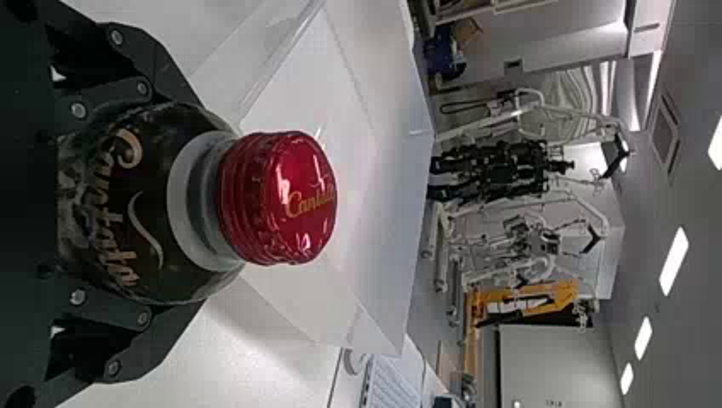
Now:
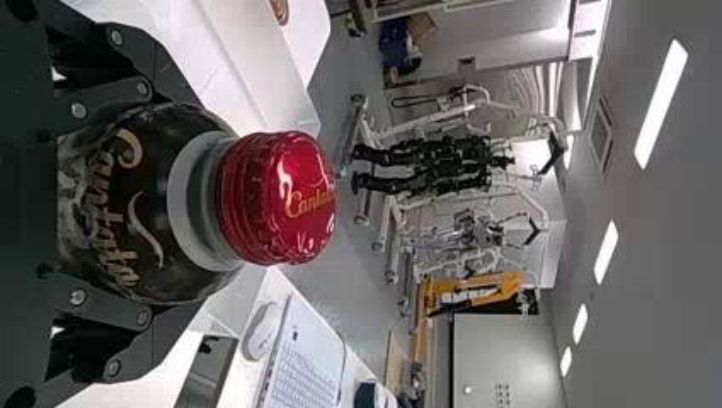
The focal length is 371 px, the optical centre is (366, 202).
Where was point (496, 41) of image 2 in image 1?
[544, 42]
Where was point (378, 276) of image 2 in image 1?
[427, 284]
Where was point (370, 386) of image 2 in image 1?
[445, 401]
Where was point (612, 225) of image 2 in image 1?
[680, 231]
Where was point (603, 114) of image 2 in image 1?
[668, 113]
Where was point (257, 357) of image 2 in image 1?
[357, 371]
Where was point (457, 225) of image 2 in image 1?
[509, 232]
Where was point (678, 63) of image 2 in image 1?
out of view
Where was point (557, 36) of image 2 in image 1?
[613, 33]
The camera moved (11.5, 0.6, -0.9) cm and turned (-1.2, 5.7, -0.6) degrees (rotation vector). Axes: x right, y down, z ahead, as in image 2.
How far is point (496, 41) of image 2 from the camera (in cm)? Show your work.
Same point in image 1: (544, 42)
Lens distortion: small
Without the rotation = (544, 42) rotated by (1.2, -5.7, 0.6) degrees = (504, 41)
Parallax in x = 504 - 496 = 8 px, too small to triangulate
Estimated depth ~ 492.9 cm
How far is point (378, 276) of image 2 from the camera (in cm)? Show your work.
Same point in image 1: (427, 284)
Lens distortion: small
Without the rotation = (427, 284) rotated by (1.2, -5.7, 0.6) degrees = (389, 275)
Parallax in x = 389 - 378 = 11 px
Pixels from centre = 389 - 366 = 23 px
Depth = (focal length * move right - pixels from centre * move ahead) / parallax = (371 * 11.5 - 23 * (-0.9)) / 11 = (4266.5 - (-20.7)) / 11 = 4287.2 / 11 = 389.7 cm
